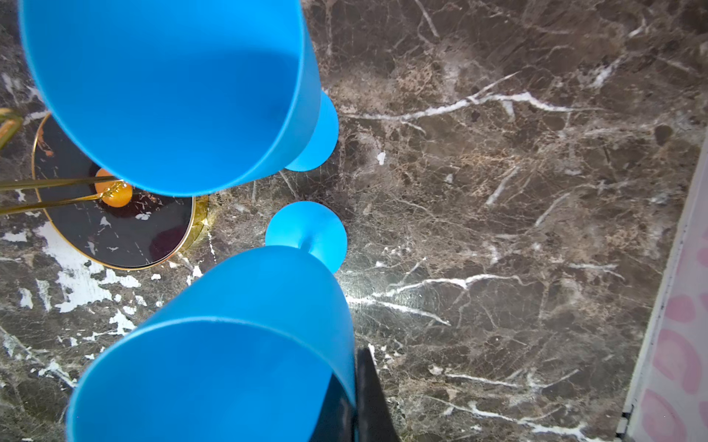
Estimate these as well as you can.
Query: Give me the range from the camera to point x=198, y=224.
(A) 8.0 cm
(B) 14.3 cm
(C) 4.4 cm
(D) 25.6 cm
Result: D
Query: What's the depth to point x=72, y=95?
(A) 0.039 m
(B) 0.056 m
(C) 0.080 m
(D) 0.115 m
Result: C
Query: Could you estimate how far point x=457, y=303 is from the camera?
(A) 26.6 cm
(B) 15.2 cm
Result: A
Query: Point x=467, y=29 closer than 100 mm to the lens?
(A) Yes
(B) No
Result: B
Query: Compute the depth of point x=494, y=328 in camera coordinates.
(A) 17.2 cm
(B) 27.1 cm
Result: B
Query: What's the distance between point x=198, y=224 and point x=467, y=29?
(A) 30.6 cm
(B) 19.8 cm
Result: A
